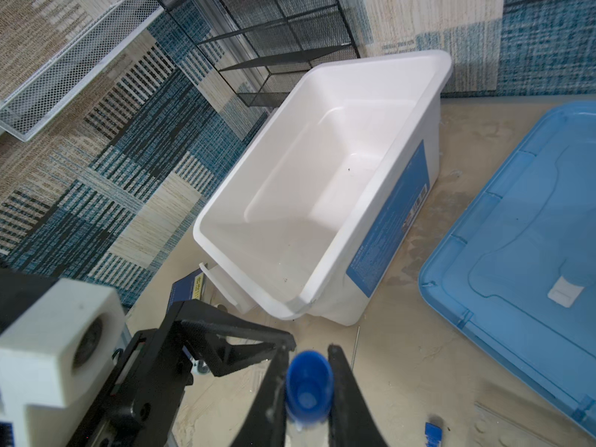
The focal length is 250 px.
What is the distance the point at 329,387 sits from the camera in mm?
74

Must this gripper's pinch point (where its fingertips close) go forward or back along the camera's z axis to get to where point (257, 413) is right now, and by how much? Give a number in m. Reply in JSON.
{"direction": "back", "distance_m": 0.029}

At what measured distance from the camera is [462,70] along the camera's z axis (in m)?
0.437

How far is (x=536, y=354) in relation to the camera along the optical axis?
0.794ft

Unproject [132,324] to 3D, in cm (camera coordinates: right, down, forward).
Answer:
(-40.1, 22.9, 63.2)

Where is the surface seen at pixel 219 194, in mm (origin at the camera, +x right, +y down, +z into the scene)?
(-114, -40, 373)

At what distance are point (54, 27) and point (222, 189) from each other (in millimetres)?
506

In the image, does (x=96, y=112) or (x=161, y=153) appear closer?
(x=96, y=112)

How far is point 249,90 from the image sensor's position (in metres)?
0.726

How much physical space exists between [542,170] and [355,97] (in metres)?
0.272

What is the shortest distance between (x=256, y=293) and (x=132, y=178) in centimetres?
60.0

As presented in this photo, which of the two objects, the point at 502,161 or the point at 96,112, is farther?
the point at 96,112

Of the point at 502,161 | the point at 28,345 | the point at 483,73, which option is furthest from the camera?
the point at 483,73

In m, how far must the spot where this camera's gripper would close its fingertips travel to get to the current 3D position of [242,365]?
0.124

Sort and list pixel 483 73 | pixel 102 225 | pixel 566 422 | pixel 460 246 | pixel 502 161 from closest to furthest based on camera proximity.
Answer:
pixel 566 422
pixel 460 246
pixel 502 161
pixel 483 73
pixel 102 225

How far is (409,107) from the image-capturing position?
34.2cm

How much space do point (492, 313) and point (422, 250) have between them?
0.350 feet

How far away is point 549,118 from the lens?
33.8 centimetres

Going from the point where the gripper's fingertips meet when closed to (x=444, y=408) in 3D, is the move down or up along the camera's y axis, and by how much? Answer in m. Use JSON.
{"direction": "down", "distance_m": 0.135}

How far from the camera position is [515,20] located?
344 mm

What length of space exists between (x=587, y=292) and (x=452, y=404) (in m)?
0.173

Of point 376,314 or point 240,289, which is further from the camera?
point 376,314

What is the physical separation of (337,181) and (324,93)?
0.151 m

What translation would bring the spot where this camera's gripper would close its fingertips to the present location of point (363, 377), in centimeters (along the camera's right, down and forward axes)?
(8.1, 13.4, 22.3)

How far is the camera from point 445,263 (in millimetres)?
325

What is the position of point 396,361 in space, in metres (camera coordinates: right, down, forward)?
(0.123, 0.159, 0.307)

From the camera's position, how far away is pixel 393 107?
359 mm
